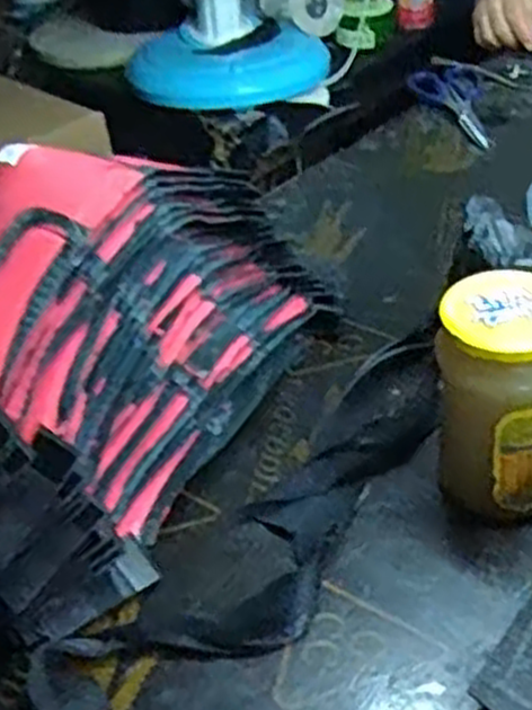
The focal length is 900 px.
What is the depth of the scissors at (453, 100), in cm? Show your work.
Opposite edges: (409, 75), (491, 143)
Real span across the view ≈ 11.5 cm
Span in pixels = sqrt((491 - 409)^2 + (143 - 75)^2) = 107 px
Depth = focal length * real span / span in pixels = 900 * 11.5 / 107 = 96.7 cm
